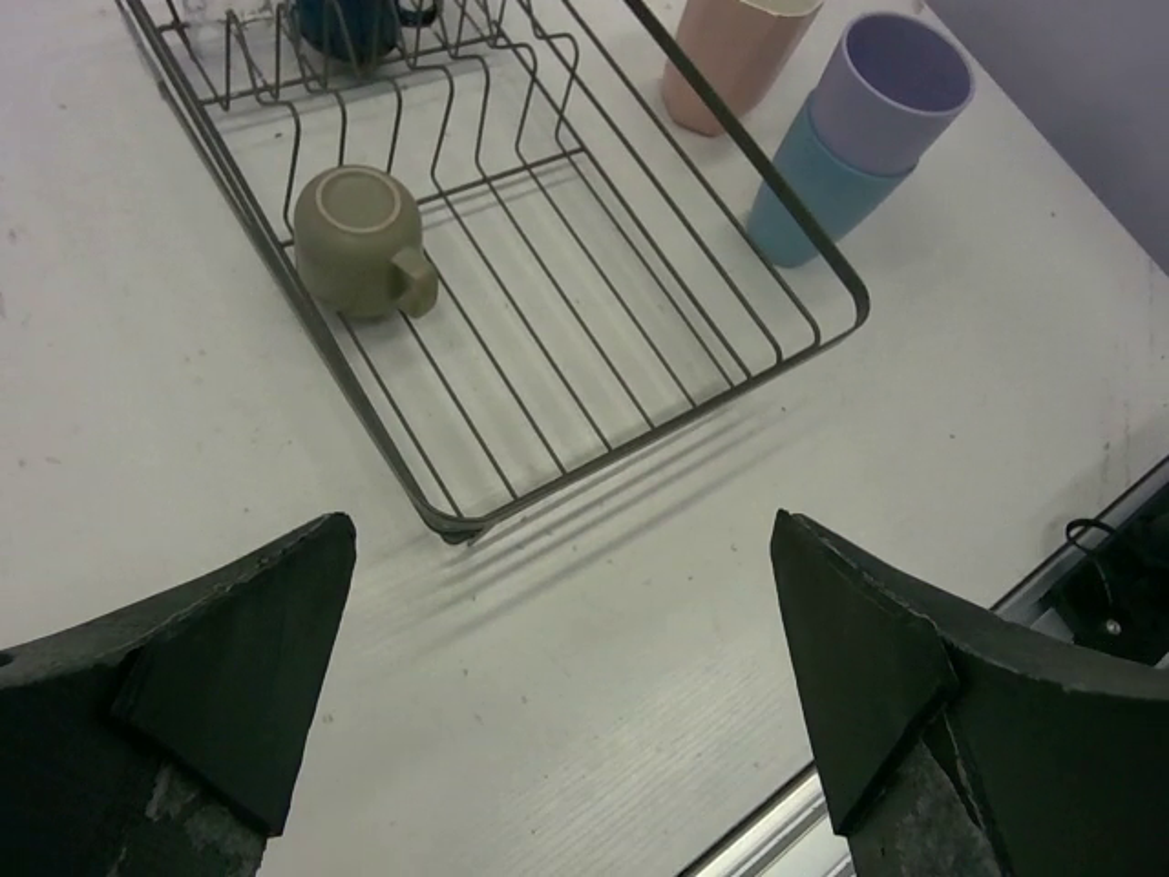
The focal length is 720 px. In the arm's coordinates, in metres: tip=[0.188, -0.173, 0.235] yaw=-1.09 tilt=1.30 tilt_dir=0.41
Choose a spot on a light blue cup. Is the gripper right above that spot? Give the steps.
Light blue cup: at (833, 190)
Going straight down, the gripper lands at: (464, 693)
Gap right in the image ≈ 0.190 m
Gap up in the image ≈ 0.278 m
Image right, in the arm's axes = (cos(yaw), sin(yaw)) = (cos(-1.09), sin(-1.09)) = (0.462, -0.887)
Image up, in the arm's axes = (-sin(yaw), cos(yaw)) = (0.887, 0.462)
Move = gap right · image right + gap up · image up = 0.190 · (0.462, -0.887) + 0.278 · (0.887, 0.462) = (0.334, -0.040) m
New position = tip + move = (0.188, -0.173) + (0.334, -0.040) = (0.522, -0.213) m
Length of the move = √(0.334² + (-0.040)²) = 0.336 m
Lined up (within 0.02 m)? 0.336 ≥ 0.02, so no
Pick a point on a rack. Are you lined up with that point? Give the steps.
Rack: at (610, 306)
Going straight down, the gripper lands at: (464, 693)
Gap right in the image ≈ 0.074 m
Gap up in the image ≈ 0.234 m
Image right, in the arm's axes = (cos(yaw), sin(yaw)) = (cos(-1.09), sin(-1.09)) = (0.462, -0.887)
Image up, in the arm's axes = (-sin(yaw), cos(yaw)) = (0.887, 0.462)
Move = gap right · image right + gap up · image up = 0.074 · (0.462, -0.887) + 0.234 · (0.887, 0.462) = (0.242, 0.042) m
New position = tip + move = (0.188, -0.173) + (0.242, 0.042) = (0.430, -0.131) m
Length of the move = √(0.242² + 0.042²) = 0.246 m
Lined up (within 0.02 m)? 0.246 ≥ 0.02, so no
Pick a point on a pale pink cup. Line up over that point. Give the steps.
Pale pink cup: at (740, 41)
Going straight down, the gripper lands at: (464, 693)
Gap right in the image ≈ 0.137 m
Gap up in the image ≈ 0.385 m
Image right, in the arm's axes = (cos(yaw), sin(yaw)) = (cos(-1.09), sin(-1.09)) = (0.462, -0.887)
Image up, in the arm's axes = (-sin(yaw), cos(yaw)) = (0.887, 0.462)
Move = gap right · image right + gap up · image up = 0.137 · (0.462, -0.887) + 0.385 · (0.887, 0.462) = (0.405, 0.056) m
New position = tip + move = (0.188, -0.173) + (0.405, 0.056) = (0.593, -0.117) m
Length of the move = √(0.405² + 0.056²) = 0.409 m
Lined up before moving (within 0.02 m)? 0.409 ≥ 0.02, so no
